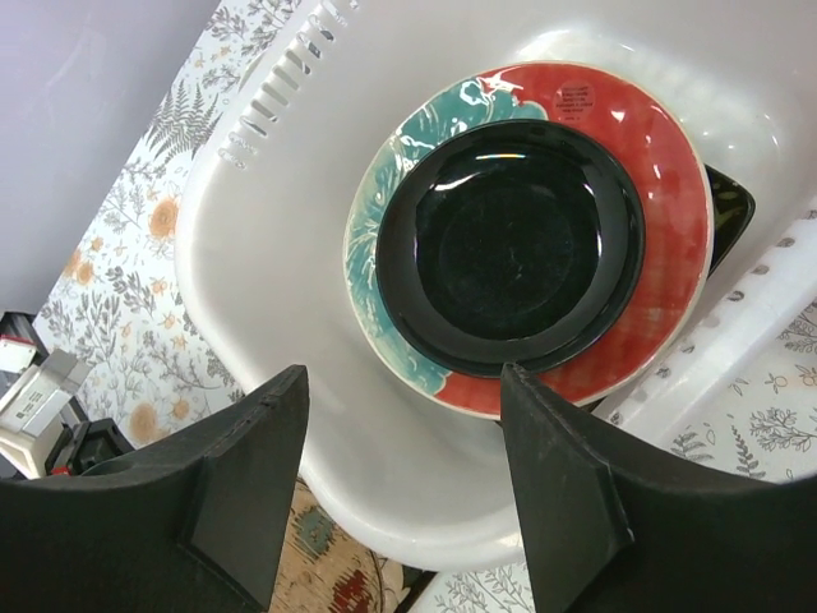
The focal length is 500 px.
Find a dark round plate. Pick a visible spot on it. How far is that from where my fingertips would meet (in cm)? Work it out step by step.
Where the fingertips would meet: at (404, 376), depth ≈ 14.9 cm
Dark round plate: at (508, 258), depth ≈ 28.7 cm
Ahead = object depth − fingertip depth = 28.7 − 14.9 = 13.8 cm
Right of the fingertips ≈ 5.9 cm
Down from the fingertips ≈ -5.0 cm
Straight-line distance = √(ahead² + right² + down²) = √(13.8² + 5.9² + (-5.0)²) = 15.8 cm
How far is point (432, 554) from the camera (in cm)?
19.9
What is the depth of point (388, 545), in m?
0.209
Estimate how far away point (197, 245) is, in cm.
30.4
